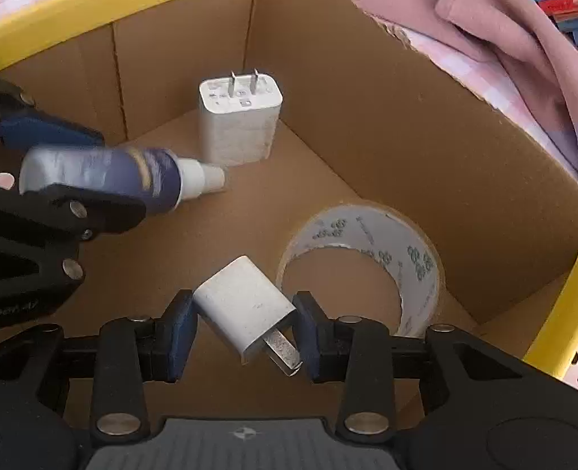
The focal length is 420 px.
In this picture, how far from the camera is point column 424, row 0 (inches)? ~13.8 inches
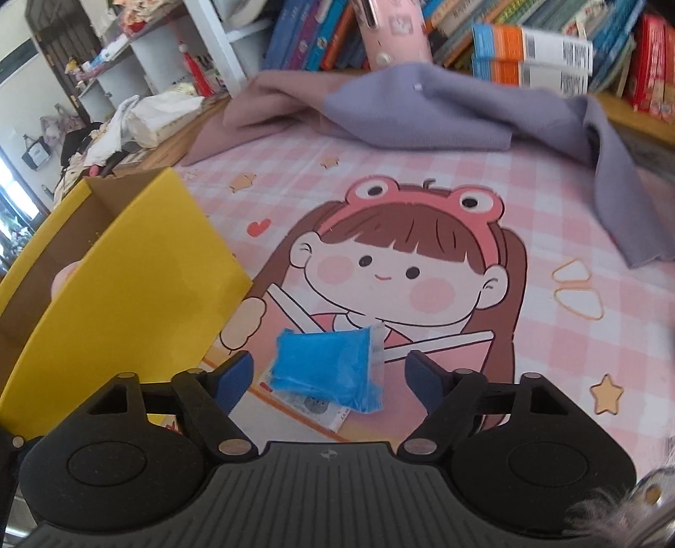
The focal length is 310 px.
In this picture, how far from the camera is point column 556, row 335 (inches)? ~6.0 inches
